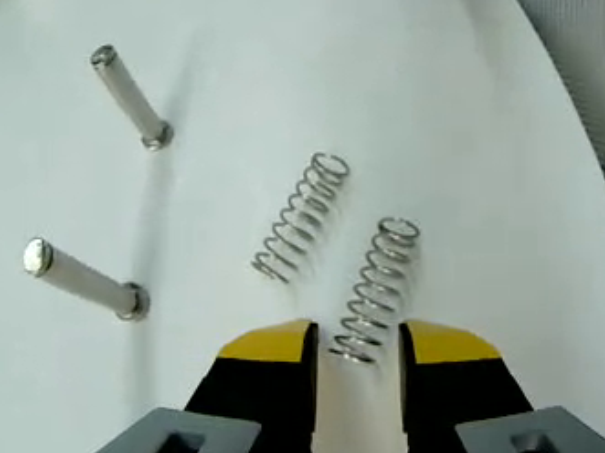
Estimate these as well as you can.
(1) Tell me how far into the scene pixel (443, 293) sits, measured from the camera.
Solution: Roughly 130 mm.
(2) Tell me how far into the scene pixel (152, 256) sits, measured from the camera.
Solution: Roughly 155 mm.
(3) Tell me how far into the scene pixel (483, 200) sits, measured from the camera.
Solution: Roughly 140 mm.
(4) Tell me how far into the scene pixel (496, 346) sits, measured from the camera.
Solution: Roughly 119 mm.
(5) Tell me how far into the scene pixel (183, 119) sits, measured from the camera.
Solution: Roughly 180 mm.
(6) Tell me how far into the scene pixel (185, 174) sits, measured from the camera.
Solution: Roughly 167 mm.
